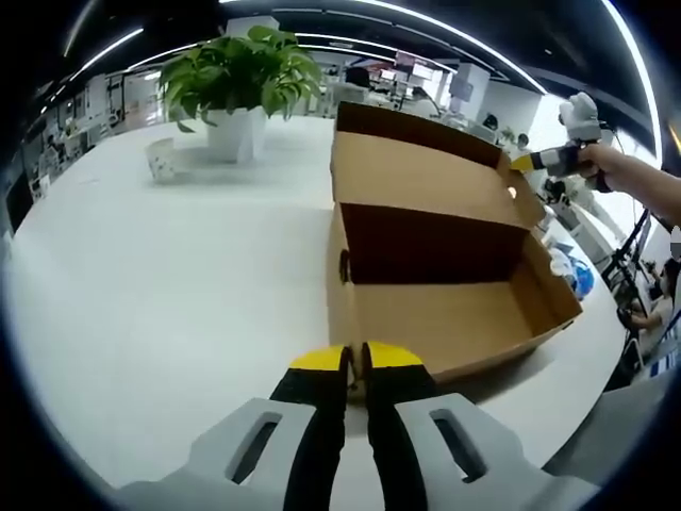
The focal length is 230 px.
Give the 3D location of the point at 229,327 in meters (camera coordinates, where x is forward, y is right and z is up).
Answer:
(0.183, -0.115, -0.077)

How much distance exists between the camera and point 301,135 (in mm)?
634

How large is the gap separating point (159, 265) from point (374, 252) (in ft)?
0.879

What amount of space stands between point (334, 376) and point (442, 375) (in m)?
0.081

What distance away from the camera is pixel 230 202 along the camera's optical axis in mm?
322

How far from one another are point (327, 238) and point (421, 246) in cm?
12.6

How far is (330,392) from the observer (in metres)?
0.070

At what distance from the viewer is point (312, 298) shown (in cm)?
22.8

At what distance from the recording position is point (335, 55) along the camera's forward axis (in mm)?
4417

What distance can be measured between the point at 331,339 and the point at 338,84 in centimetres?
259.7

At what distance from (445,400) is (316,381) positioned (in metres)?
0.048

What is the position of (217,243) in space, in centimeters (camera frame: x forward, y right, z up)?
(25.6, -17.2, 0.4)

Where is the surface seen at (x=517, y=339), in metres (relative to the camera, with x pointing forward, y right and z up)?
(0.212, 0.215, -0.118)

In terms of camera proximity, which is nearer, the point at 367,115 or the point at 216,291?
the point at 216,291

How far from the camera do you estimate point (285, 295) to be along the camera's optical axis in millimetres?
225

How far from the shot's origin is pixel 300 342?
190mm

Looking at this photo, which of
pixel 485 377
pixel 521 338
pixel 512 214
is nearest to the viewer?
pixel 485 377

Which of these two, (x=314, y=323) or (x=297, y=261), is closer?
(x=314, y=323)

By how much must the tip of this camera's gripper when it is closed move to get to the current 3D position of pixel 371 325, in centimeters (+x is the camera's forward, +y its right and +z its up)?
(9.0, 2.4, -2.7)

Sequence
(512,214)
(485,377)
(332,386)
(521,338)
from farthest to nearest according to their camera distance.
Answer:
(512,214)
(521,338)
(485,377)
(332,386)

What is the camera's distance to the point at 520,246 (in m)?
0.260

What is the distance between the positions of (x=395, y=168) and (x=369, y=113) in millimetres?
93

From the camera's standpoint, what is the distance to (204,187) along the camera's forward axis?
34.4 cm

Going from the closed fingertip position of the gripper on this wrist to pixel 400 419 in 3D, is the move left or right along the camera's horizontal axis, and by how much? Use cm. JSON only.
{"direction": "right", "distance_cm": 1.7}

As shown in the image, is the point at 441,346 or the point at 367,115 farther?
the point at 367,115

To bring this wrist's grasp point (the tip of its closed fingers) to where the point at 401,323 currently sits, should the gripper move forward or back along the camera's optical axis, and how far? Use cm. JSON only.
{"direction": "forward", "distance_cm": 9.4}

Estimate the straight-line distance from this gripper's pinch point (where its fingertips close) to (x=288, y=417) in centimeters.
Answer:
7.3
